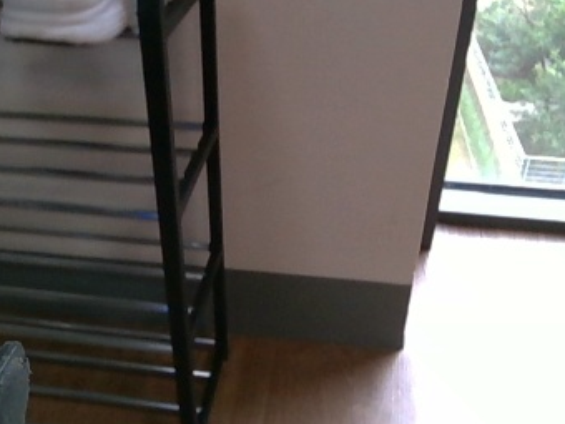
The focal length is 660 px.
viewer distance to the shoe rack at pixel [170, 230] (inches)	21.4
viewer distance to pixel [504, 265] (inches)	42.9
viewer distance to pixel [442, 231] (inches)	46.1
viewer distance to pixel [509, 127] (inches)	45.5
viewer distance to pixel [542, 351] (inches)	36.4
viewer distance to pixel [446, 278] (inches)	41.7
